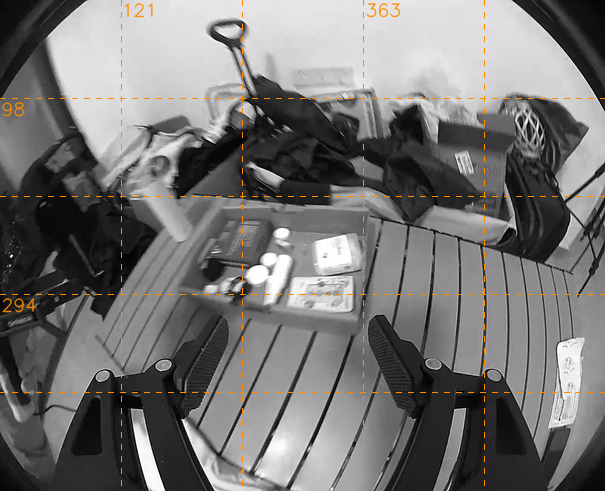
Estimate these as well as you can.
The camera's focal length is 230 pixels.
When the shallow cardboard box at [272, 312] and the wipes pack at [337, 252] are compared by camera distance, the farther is the wipes pack.
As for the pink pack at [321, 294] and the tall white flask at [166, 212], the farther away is the tall white flask.
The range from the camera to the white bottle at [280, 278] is 0.41 m.
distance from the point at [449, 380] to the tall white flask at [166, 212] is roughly 0.58 m
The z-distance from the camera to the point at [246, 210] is 0.48 m.
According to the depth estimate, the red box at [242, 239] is 0.46 m from the camera.
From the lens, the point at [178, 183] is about 0.68 m away.
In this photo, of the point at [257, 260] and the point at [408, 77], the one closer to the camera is the point at [257, 260].
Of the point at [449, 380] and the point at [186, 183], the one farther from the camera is the point at [186, 183].
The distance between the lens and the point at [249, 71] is 0.59 m.
